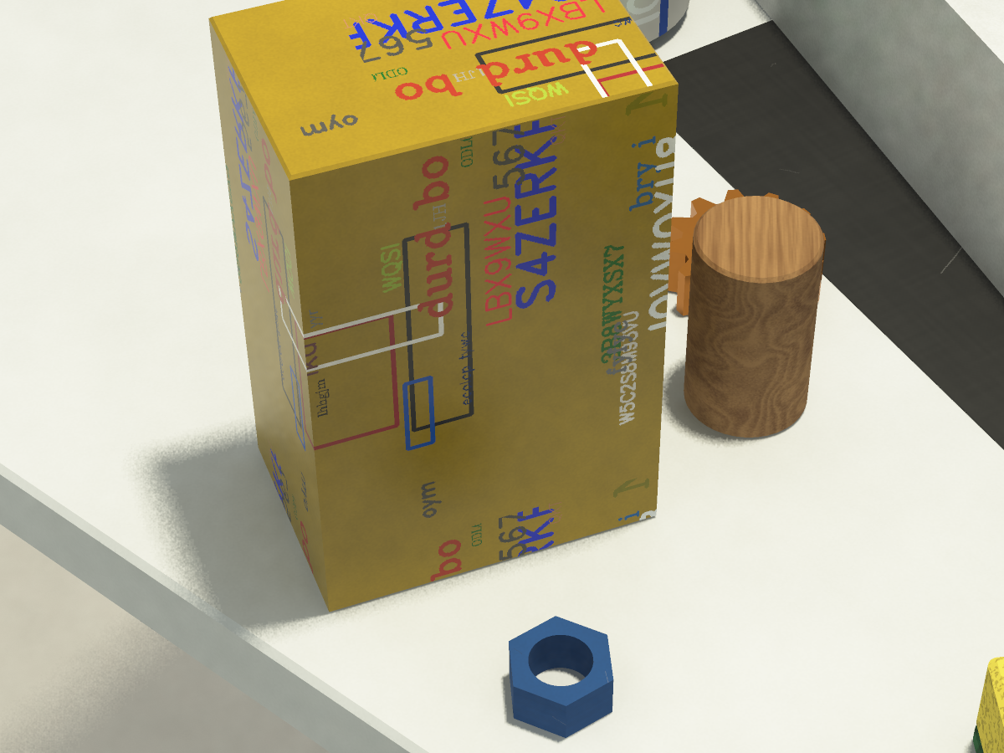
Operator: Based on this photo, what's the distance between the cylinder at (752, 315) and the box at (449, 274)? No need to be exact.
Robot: 0.11 m
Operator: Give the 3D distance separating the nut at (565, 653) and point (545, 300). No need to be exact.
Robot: 0.10 m
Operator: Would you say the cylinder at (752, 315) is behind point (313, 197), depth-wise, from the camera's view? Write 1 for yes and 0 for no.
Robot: 1
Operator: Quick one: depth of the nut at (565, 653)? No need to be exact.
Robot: 0.64 m
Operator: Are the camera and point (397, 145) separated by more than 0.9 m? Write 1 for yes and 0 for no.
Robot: 0
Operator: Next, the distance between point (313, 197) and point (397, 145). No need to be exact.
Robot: 0.02 m
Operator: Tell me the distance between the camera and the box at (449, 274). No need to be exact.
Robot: 0.59 m
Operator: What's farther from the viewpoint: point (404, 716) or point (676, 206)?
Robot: point (676, 206)
